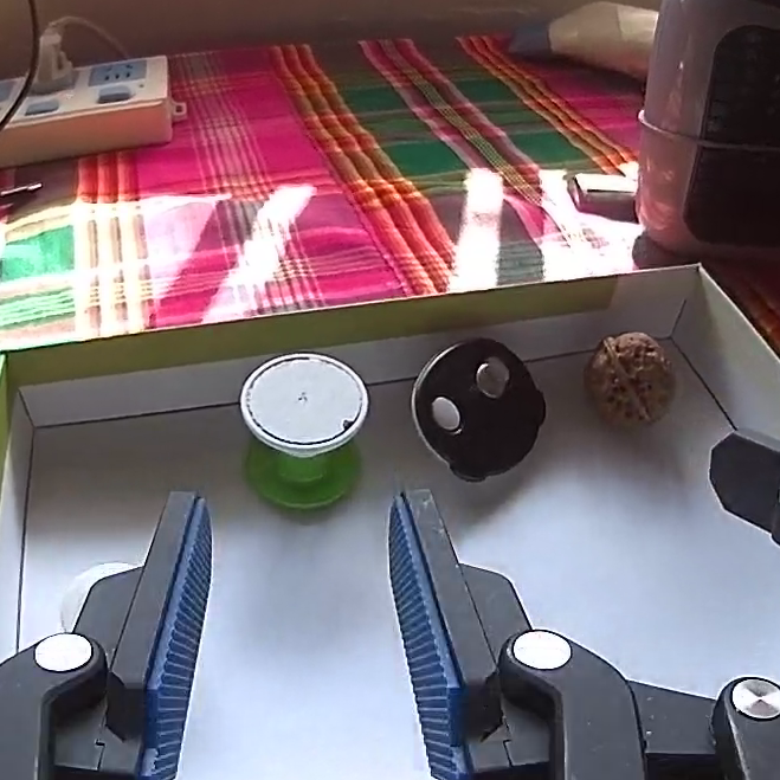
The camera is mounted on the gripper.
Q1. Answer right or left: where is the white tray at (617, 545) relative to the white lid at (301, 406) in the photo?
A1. right

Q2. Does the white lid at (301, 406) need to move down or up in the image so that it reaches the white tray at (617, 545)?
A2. down

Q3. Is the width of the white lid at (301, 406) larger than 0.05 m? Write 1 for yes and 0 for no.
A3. 0

